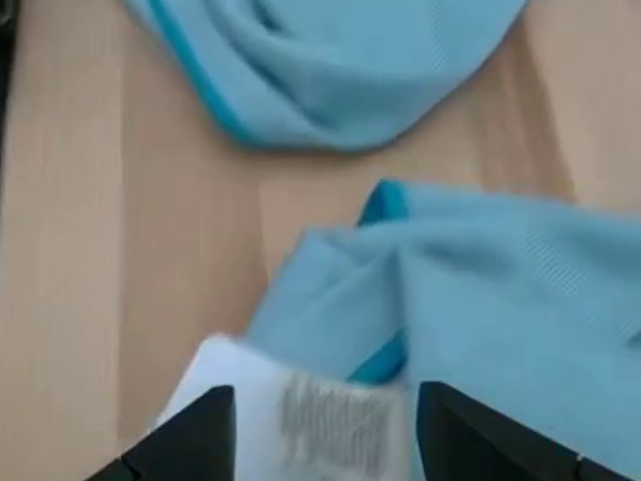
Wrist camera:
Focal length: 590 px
Measure how far the white tag at x=310, y=452 sits above or below the gripper's centerline in the wrist view.
2.0 centimeters down
Estimate how much forward motion is left before the fingertips draw even with the white tag at x=310, y=452.
1) 2.5 centimeters 2) 1.4 centimeters
2
